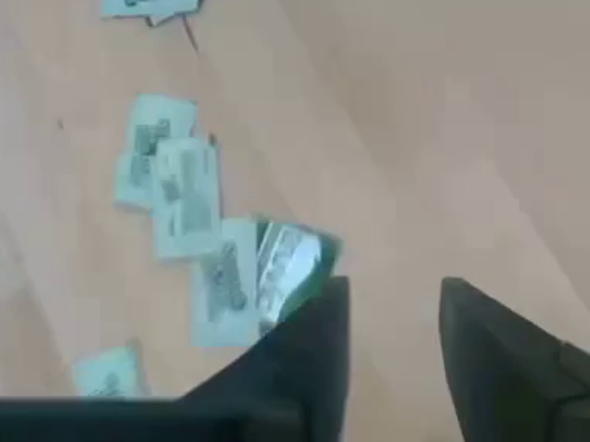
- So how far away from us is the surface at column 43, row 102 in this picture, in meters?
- 0.297 m
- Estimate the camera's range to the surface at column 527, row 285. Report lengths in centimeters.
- 21.4 cm
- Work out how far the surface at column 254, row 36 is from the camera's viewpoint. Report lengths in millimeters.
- 272 mm
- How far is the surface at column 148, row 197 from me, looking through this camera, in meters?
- 0.269 m
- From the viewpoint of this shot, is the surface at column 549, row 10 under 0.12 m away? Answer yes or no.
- No
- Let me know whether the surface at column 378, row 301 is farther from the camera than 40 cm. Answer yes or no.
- No
